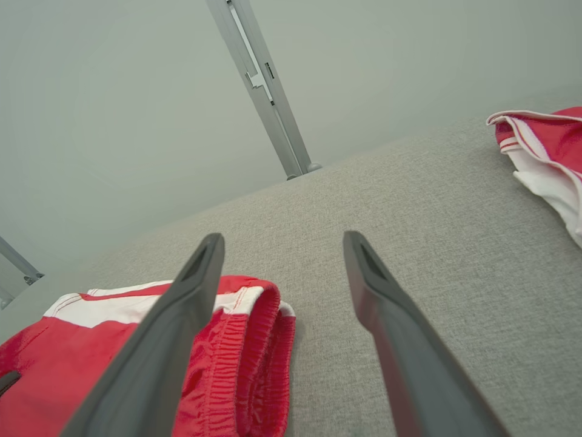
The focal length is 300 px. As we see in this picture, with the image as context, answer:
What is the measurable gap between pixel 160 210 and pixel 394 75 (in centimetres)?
62.5

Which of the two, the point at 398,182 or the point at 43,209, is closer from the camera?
the point at 398,182

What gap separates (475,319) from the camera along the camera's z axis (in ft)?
0.604

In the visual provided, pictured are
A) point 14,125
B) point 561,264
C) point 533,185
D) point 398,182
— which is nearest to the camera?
point 561,264

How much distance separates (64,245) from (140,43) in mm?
630

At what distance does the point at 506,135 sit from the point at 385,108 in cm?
37.7

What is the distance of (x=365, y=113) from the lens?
63.0cm

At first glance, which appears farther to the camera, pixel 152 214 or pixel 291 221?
pixel 152 214

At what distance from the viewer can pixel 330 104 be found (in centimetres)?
62.4

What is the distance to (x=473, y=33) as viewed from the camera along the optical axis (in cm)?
54.5

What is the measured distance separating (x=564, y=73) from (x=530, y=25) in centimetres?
12.0

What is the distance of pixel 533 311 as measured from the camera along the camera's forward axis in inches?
6.94

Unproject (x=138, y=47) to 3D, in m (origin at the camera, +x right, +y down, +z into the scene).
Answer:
(-0.301, -0.338, 0.564)

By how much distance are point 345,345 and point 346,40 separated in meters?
0.554

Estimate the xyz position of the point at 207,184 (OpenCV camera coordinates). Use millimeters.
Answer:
(-203, -83, 717)

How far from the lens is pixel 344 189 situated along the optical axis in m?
0.353

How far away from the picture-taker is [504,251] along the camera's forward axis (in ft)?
0.696

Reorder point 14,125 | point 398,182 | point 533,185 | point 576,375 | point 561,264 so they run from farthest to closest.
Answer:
point 14,125
point 398,182
point 533,185
point 561,264
point 576,375

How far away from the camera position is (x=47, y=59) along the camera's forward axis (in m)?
0.576

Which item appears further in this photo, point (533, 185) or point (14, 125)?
point (14, 125)

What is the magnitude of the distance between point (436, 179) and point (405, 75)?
0.379 meters

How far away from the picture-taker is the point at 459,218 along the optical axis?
25.0cm

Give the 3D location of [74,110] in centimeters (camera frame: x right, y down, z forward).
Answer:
(-48.7, -24.3, 63.1)
